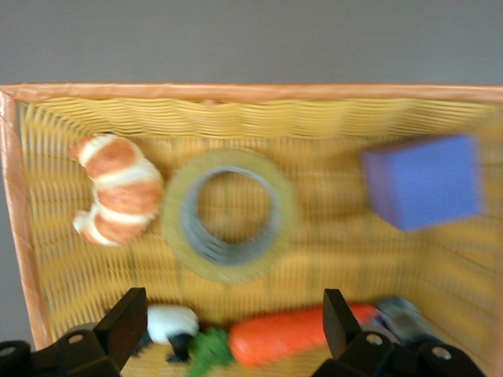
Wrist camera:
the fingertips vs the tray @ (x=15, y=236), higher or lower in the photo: lower
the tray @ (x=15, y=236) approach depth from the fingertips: 7.8 cm
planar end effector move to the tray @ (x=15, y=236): left by 18.0 cm, then up by 2.0 cm
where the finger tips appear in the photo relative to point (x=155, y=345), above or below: above
